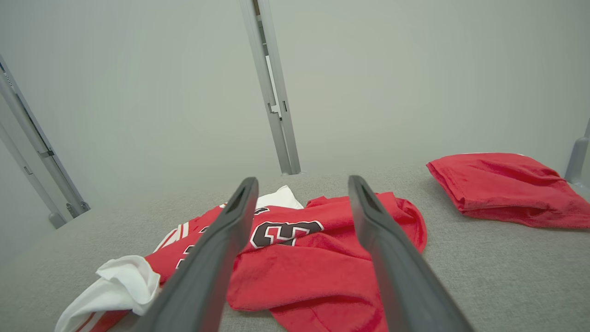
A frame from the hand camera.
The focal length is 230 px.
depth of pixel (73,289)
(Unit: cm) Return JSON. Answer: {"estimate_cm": 30.8}
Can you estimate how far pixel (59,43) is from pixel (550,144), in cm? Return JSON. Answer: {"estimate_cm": 174.3}
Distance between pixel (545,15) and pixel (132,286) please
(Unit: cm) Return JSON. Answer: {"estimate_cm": 104.8}
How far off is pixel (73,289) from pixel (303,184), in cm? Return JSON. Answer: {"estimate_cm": 39.7}
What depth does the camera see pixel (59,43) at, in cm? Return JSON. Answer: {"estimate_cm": 78.3}
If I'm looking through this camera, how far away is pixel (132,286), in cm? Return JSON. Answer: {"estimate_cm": 20.1}
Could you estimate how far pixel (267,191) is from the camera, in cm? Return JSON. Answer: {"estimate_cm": 46.5}
